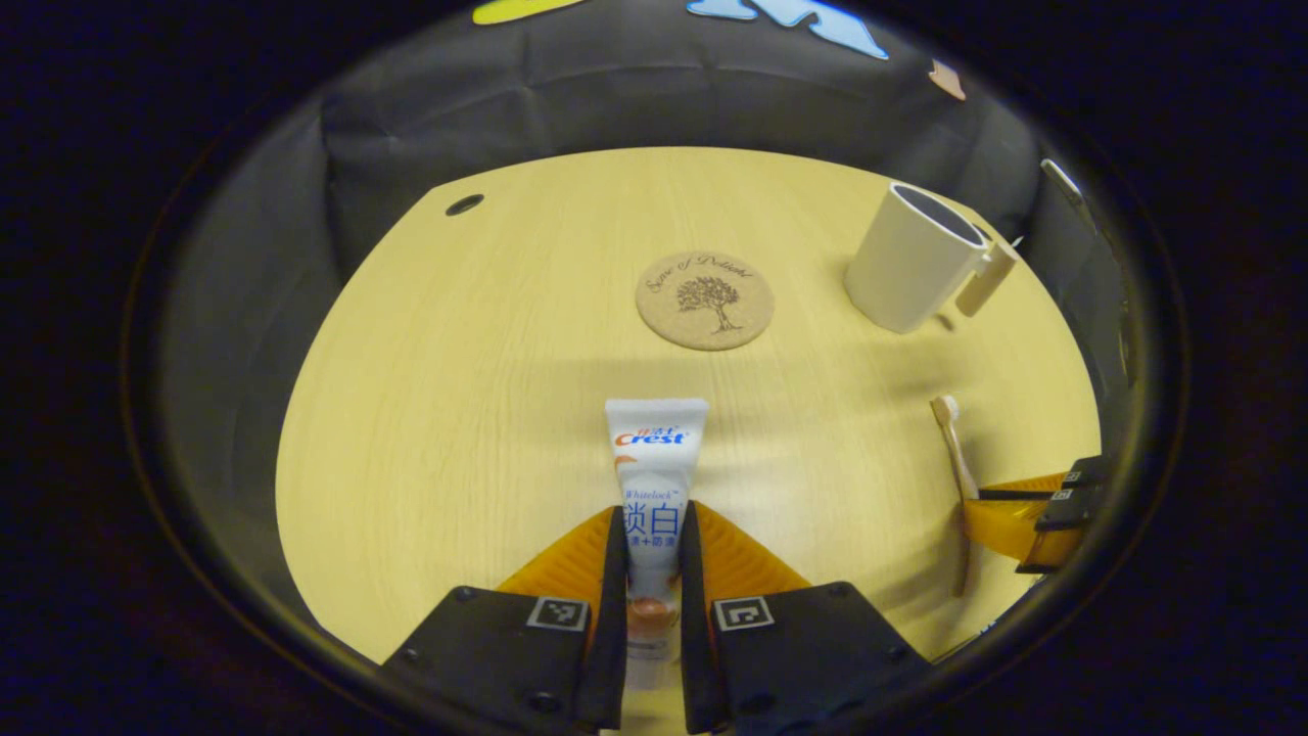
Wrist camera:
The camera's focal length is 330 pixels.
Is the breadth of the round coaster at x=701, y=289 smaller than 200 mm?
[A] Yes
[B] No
[A]
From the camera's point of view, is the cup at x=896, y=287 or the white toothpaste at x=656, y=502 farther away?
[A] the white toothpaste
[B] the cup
[B]
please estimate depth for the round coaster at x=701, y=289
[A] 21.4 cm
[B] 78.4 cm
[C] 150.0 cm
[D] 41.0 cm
[A]
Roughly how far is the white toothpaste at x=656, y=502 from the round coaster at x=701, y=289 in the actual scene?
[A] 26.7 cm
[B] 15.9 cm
[B]
